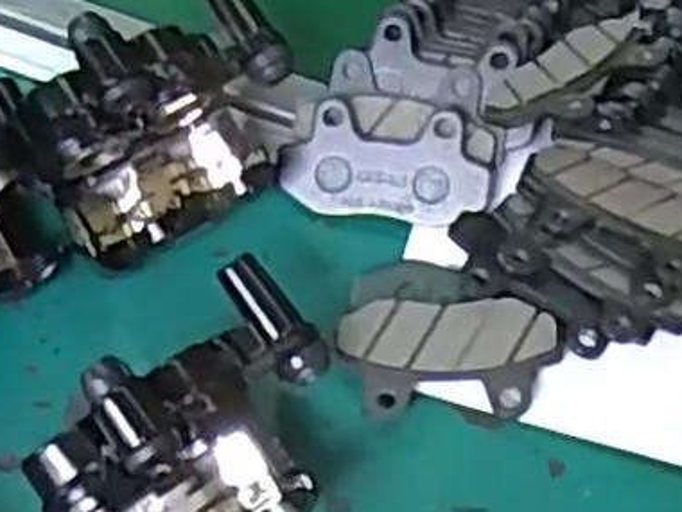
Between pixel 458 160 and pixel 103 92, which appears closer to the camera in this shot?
pixel 103 92

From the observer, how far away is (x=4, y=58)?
48.8 centimetres

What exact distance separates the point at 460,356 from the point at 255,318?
0.068 meters

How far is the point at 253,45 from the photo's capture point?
0.422 m

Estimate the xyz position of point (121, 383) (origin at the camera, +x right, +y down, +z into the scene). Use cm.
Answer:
(-5.7, 3.3, 31.7)

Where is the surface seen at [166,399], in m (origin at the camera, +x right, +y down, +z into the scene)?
(-0.048, 0.040, 0.335)

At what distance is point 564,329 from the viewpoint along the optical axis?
38.7cm

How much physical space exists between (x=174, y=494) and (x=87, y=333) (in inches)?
2.96

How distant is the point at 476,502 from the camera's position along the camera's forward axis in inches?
14.73

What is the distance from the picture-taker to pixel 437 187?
415mm

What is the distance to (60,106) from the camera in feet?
1.270

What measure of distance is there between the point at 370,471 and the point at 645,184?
5.37 inches

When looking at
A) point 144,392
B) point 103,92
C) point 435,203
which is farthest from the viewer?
point 435,203

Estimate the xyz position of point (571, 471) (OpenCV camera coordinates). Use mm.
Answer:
(74, 69, 380)

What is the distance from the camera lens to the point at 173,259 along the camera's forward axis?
41.9 centimetres

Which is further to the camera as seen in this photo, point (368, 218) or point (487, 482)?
point (368, 218)

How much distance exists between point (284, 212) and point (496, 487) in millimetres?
123

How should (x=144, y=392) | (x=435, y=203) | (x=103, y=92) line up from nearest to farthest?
1. (x=144, y=392)
2. (x=103, y=92)
3. (x=435, y=203)

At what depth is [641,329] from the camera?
0.385m

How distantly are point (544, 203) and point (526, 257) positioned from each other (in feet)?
0.063

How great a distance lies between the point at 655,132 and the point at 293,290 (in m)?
0.136

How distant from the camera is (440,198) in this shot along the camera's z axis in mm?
415

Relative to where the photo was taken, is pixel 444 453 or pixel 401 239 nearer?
pixel 444 453
